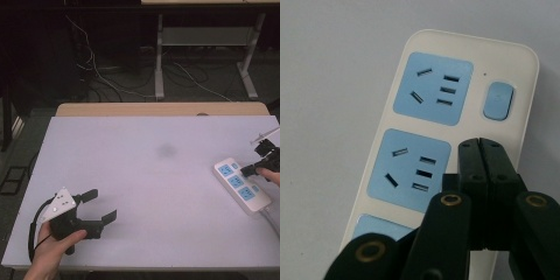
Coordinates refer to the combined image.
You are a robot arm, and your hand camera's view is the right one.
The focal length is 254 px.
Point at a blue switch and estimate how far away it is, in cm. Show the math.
Position in the image: (498, 101)
Edge pixels: (493, 119), (503, 83)
Span in pixels = √((503 - 493)² + (119 - 83)²) = 37 px
True span ≈ 1.8 cm
Distance from the camera = focal length · true span / span in pixels = 254 · 1.8 / 37 = 12.4 cm
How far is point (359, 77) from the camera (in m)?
0.164
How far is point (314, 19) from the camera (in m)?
0.177
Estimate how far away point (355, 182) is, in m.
0.151
